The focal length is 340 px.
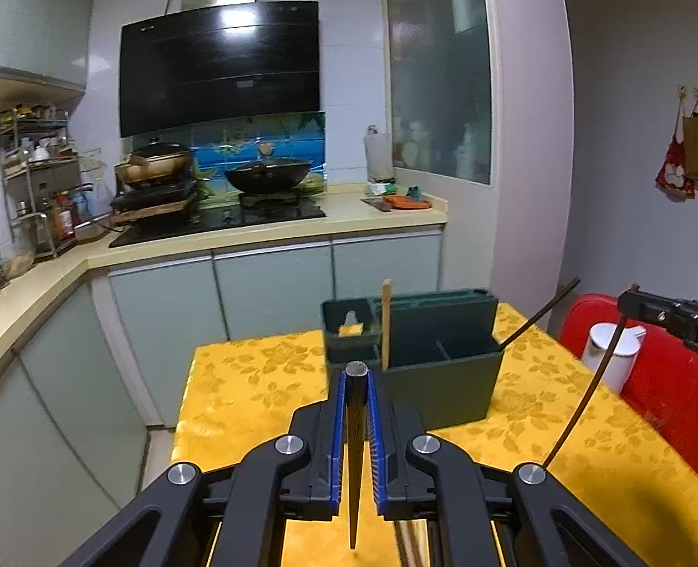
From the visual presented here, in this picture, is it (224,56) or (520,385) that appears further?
(224,56)

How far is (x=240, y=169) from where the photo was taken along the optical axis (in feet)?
3.45

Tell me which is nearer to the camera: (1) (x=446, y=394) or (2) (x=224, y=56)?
(1) (x=446, y=394)

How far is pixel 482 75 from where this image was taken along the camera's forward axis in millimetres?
767

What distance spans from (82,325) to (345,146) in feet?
4.21

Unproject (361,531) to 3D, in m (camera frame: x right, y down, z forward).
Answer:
(0.012, 0.247, 0.276)

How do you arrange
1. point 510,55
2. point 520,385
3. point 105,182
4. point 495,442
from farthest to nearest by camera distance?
point 105,182
point 510,55
point 520,385
point 495,442

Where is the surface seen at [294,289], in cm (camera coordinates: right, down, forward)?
(-17.3, 1.7, 106.9)

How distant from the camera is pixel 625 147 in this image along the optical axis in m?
1.42

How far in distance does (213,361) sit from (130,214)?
69.8 cm

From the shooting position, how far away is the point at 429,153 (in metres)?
1.18

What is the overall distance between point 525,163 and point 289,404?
0.84 metres

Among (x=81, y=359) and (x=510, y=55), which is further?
(x=81, y=359)

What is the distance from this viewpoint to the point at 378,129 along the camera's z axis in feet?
4.88

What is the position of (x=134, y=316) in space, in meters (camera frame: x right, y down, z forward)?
(-0.698, 0.102, 0.951)

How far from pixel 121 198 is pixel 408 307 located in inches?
41.39

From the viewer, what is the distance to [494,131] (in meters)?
0.78

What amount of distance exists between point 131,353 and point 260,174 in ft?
2.48

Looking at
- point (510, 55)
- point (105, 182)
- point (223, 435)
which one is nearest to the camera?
point (223, 435)

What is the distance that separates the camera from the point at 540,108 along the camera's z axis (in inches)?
29.73

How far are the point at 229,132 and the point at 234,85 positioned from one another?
9.18 inches

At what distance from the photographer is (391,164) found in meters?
1.45

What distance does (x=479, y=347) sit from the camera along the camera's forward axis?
0.41 meters
